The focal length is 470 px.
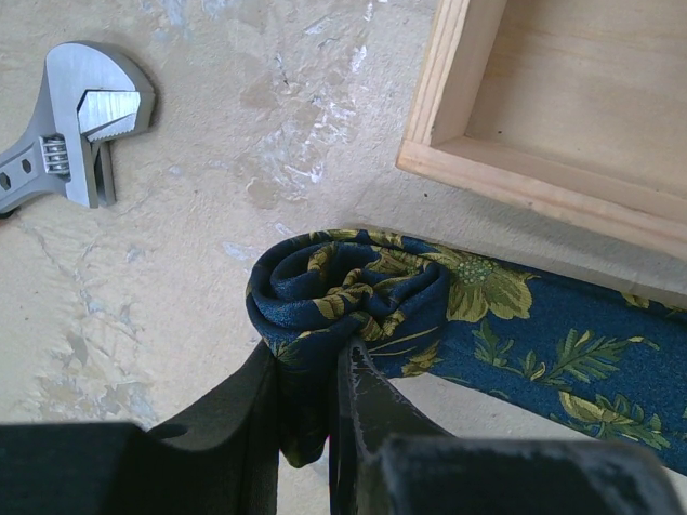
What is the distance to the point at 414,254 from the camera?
15.7cm

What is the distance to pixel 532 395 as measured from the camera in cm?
15.5

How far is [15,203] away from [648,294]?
0.279 m

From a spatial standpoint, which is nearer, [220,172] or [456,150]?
[456,150]

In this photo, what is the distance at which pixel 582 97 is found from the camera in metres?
0.133

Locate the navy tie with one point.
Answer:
[568,332]

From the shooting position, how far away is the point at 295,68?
0.165 m

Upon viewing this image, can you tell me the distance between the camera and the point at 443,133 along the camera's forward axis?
0.112 metres

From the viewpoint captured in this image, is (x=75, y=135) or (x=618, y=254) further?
(x=75, y=135)

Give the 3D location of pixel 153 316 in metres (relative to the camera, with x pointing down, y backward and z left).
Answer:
(0.029, -0.229, 0.095)

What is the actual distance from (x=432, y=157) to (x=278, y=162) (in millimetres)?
89

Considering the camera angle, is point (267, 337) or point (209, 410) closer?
point (209, 410)

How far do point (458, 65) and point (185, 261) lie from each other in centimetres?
15.3

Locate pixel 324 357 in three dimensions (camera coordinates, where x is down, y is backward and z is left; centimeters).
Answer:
(2.6, -12.0, 0.5)

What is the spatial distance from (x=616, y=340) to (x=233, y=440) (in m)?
0.118

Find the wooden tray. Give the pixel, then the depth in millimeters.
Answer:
(480, 175), 99 millimeters

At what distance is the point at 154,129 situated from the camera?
0.197 m

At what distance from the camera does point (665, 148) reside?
129 mm

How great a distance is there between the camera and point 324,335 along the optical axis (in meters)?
0.119
